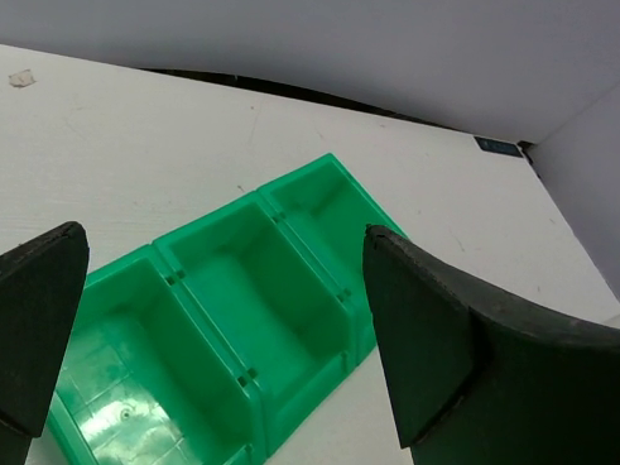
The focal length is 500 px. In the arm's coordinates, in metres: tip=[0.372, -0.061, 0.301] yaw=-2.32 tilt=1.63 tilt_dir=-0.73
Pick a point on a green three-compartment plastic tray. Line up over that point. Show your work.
Green three-compartment plastic tray: at (215, 335)
Spot straight below the gripper: (72, 460)
Error right in the picture ≈ 0.073 m
Error up in the picture ≈ 0.074 m
Picture right, in the arm's axes = (cos(yaw), sin(yaw)) = (cos(-2.32), sin(-2.32)) = (-0.681, -0.732)
Picture up, in the arm's axes = (-sin(yaw), cos(yaw)) = (0.732, -0.681)
Move = error right × picture right + error up × picture up = 0.073 × (-0.681, -0.732) + 0.074 × (0.732, -0.681) = (0.004, -0.104) m
New position = tip + move = (0.372, -0.061) + (0.004, -0.104) = (0.376, -0.165) m
Distance to move = √(0.004² + (-0.104)²) = 0.104 m
Already lined up (within 0.02 m)? 0.104 ≥ 0.02, so no
